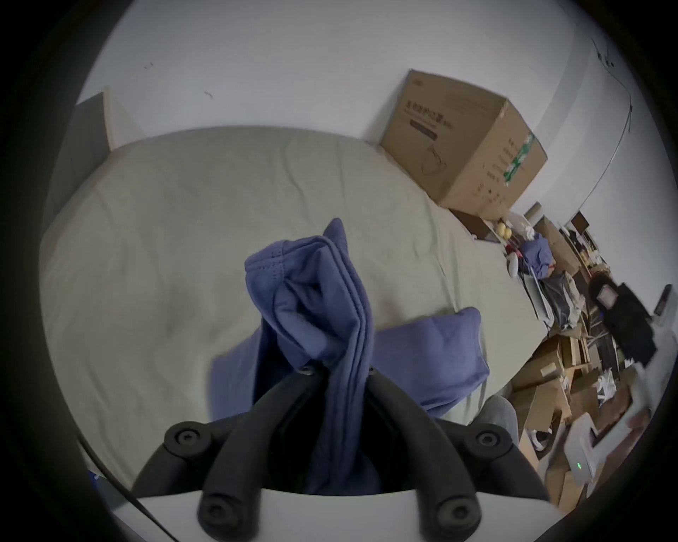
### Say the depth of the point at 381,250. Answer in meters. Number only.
0.404

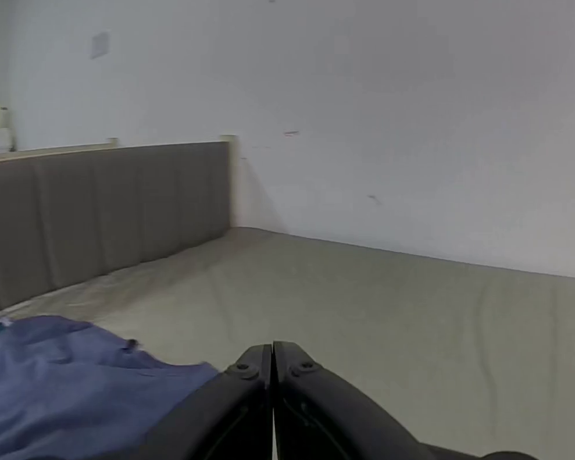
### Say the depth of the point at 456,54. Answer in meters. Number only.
0.866

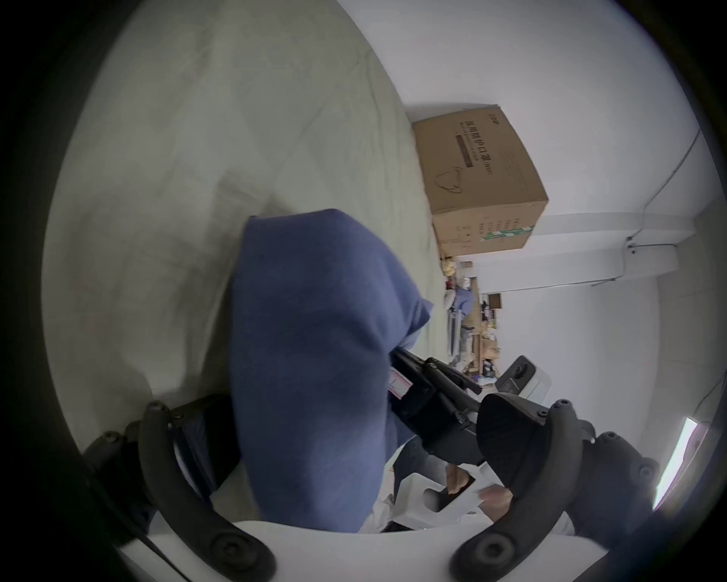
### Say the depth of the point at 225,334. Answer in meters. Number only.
0.075

